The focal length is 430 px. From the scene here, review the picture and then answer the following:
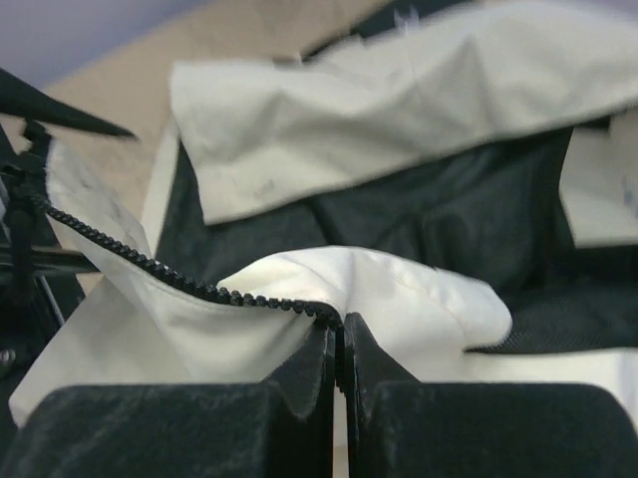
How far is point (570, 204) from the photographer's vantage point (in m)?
0.428

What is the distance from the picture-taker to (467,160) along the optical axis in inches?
17.93

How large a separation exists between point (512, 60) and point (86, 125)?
370 millimetres

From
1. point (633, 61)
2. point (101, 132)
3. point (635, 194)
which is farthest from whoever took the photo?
point (635, 194)

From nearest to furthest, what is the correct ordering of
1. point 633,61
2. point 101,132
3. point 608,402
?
point 608,402, point 101,132, point 633,61

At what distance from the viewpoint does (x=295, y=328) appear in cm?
14.1

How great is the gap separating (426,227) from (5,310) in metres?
0.447

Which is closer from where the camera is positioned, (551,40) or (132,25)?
(551,40)

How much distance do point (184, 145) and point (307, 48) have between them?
0.232 m

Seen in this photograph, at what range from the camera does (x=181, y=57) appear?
653mm

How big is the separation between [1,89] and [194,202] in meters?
0.353

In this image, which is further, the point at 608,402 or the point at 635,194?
the point at 635,194

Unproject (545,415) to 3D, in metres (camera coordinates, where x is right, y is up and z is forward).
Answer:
(0.019, -0.015, 0.035)

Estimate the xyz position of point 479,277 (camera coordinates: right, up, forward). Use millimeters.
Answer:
(148, -35, 389)

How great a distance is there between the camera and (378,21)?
0.594 meters

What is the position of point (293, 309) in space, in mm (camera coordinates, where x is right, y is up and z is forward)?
(-8, -22, 138)

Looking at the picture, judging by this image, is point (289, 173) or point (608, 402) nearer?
point (608, 402)

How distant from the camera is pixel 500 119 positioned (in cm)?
41.4

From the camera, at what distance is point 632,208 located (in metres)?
0.437

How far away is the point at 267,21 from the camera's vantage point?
673 millimetres

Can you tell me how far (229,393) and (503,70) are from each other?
445 millimetres

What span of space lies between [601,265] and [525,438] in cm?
42.0

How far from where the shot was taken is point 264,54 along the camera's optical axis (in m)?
0.637
